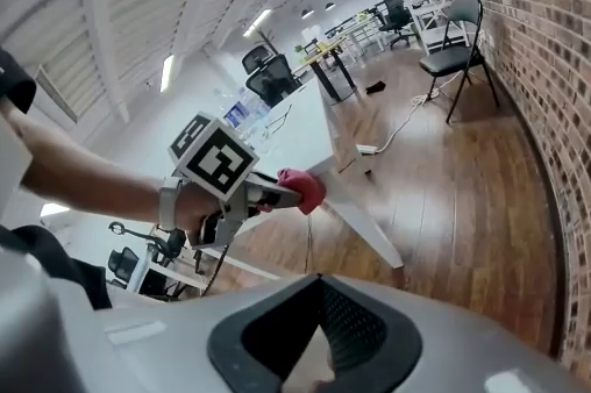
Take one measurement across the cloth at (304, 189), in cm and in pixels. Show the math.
Real span ≈ 8.3 cm
Edge pixels: (287, 169), (318, 205)
Span in pixels = √((318 − 287)² + (205 − 169)²) = 48 px
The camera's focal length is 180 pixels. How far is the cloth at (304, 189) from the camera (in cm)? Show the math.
Depth = focal length × real span ÷ span in pixels = 180 × 8.3 ÷ 48 = 31.1 cm
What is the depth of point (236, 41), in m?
4.065
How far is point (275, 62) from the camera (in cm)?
159.1
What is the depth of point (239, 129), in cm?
43.3
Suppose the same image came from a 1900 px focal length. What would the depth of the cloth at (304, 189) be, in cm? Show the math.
Depth = focal length × real span ÷ span in pixels = 1900 × 8.3 ÷ 48 = 328.5 cm
